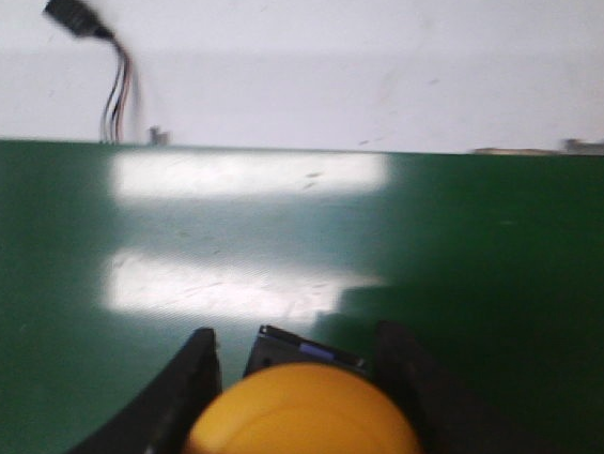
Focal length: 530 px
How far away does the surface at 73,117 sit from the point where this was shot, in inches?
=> 12.5
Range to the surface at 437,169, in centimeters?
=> 21.3
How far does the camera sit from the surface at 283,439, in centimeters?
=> 7.7
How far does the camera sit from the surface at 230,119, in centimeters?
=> 30.3
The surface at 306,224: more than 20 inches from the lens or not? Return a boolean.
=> False
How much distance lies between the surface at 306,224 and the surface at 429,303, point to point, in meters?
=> 0.058
